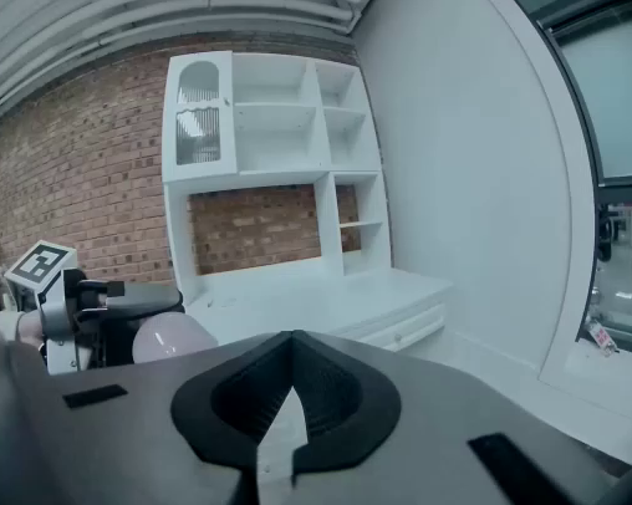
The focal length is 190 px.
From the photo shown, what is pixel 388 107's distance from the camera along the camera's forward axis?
1.041 meters

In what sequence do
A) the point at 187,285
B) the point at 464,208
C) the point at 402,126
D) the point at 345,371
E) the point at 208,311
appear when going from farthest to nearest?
the point at 402,126
the point at 464,208
the point at 187,285
the point at 208,311
the point at 345,371

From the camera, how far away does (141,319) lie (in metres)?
0.135

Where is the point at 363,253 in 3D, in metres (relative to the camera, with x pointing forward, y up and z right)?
(1.140, -0.006, 0.293)

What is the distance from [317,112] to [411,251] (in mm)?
1018

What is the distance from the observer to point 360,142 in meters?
0.949

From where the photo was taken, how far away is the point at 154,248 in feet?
2.741

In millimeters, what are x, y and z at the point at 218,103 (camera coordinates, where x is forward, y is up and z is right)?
(579, 614, -398)

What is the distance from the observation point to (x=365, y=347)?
8.6 centimetres

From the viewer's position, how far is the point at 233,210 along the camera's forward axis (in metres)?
0.957

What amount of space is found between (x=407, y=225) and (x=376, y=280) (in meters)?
0.603

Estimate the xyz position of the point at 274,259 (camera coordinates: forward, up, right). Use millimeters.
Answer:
(1070, -42, -241)

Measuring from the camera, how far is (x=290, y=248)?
3.599 feet

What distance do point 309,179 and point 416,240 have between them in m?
0.782

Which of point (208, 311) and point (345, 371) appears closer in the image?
point (345, 371)

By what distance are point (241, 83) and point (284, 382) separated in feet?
4.195

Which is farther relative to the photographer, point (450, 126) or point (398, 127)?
point (398, 127)

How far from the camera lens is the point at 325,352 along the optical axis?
8.0 cm

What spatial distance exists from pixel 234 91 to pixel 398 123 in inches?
40.56

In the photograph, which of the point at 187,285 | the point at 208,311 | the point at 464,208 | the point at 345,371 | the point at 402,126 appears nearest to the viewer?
the point at 345,371

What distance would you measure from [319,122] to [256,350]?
3.150 feet

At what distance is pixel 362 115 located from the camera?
85.0cm
